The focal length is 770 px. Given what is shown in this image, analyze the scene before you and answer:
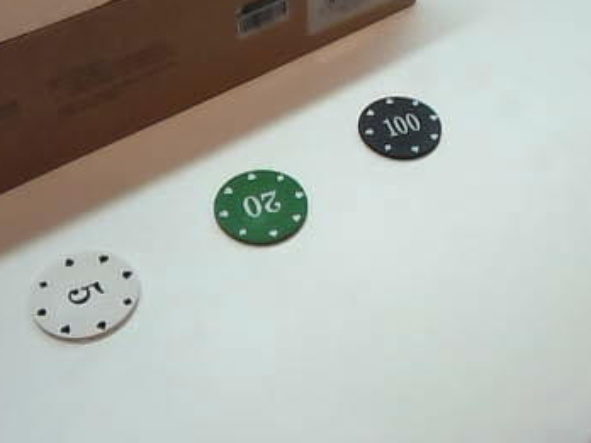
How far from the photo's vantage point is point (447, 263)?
0.304 metres

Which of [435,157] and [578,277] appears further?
[435,157]

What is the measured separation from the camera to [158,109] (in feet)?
1.141

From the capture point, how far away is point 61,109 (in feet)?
1.044

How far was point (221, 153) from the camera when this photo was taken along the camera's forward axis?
0.341m

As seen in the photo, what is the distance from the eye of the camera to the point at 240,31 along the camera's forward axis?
347 millimetres

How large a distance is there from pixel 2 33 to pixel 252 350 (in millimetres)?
145

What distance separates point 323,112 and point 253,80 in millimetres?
39

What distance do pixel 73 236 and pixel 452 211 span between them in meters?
0.153

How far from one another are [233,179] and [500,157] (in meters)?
0.119

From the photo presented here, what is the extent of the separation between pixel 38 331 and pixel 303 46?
180mm

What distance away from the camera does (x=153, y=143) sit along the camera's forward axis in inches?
13.58

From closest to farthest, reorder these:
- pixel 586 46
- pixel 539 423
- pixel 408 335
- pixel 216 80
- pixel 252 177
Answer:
pixel 539 423 → pixel 408 335 → pixel 252 177 → pixel 216 80 → pixel 586 46

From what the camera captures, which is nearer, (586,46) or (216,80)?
(216,80)

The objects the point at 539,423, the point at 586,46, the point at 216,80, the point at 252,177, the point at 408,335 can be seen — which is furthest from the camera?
the point at 586,46

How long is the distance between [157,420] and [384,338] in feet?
0.277

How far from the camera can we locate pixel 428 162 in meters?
0.338

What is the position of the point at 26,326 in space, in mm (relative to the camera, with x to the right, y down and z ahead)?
(-96, 38, 290)

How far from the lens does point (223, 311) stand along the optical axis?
0.292 meters

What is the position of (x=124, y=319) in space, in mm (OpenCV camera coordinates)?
(-62, 36, 290)

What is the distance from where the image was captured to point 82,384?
27.6cm

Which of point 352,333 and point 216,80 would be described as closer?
point 352,333

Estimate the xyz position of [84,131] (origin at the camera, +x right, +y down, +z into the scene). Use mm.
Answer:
(-87, -38, 332)
